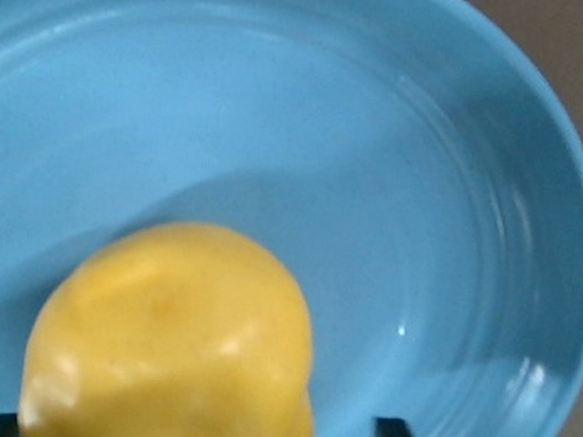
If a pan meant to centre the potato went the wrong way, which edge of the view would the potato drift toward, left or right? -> left
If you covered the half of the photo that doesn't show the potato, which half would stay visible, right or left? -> left
